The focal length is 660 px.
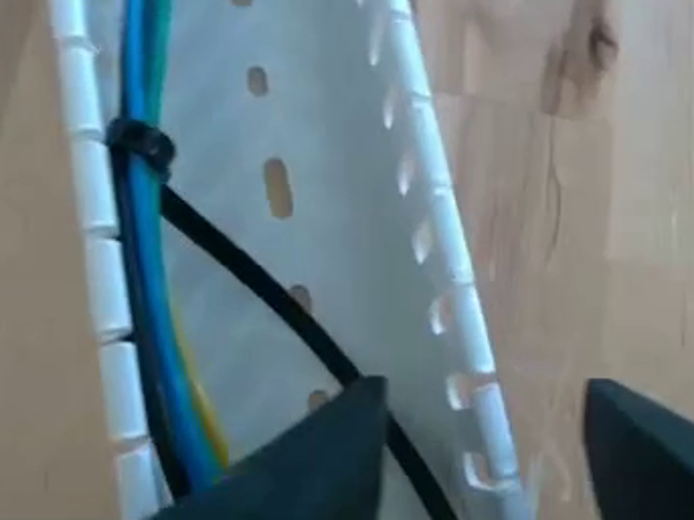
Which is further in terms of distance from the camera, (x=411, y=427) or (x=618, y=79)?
(x=618, y=79)

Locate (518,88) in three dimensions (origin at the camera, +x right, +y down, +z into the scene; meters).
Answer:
(0.041, -0.040, 0.152)

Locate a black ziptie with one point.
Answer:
(140, 140)

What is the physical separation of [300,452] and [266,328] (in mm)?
63

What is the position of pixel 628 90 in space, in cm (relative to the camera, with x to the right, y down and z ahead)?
(6.8, -4.1, 15.4)

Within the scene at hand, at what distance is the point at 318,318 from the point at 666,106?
9.8 cm

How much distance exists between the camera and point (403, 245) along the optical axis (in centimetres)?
14.1

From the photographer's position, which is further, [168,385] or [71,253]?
[71,253]

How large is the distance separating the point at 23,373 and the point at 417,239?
8.2cm

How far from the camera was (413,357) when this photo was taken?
13.5 cm

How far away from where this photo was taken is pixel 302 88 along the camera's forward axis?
0.15m

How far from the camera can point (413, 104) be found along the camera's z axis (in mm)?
148

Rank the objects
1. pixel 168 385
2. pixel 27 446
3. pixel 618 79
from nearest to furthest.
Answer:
pixel 168 385 < pixel 27 446 < pixel 618 79

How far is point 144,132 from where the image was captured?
0.11m

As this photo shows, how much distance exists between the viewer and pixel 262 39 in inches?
6.01

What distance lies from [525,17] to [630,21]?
0.090 ft

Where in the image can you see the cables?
[150, 272]

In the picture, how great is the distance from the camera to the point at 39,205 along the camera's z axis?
0.461 feet

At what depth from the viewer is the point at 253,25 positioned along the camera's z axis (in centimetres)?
15.4
